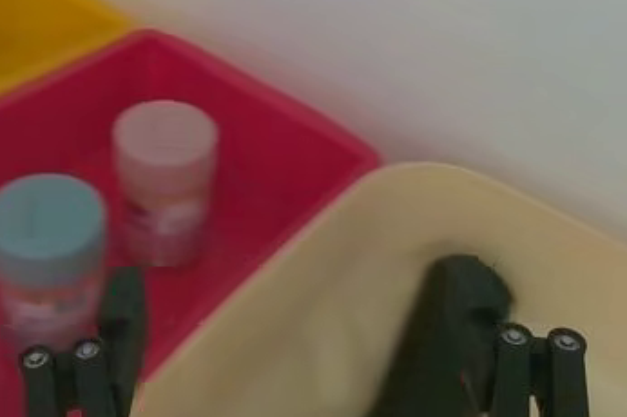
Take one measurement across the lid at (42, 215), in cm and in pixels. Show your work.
Physical span ~ 4.8 cm
Opposite edges: (42, 174), (42, 285)
Span in pixels = 285 - 174 = 111 px
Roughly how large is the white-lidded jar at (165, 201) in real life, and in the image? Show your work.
Physical span ~ 8.8 cm
Opposite edges: (165, 100), (165, 265)
Span in pixels = 265 - 100 = 165 px
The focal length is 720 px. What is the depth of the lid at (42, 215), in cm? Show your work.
Depth = focal length * physical span / span in pixels = 720 * 4.8 / 111 = 31.1 cm
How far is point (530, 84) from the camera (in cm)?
36.2
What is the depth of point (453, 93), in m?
0.392
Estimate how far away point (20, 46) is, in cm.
51.9
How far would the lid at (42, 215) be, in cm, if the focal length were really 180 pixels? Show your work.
Depth = focal length * physical span / span in pixels = 180 * 4.8 / 111 = 7.8 cm
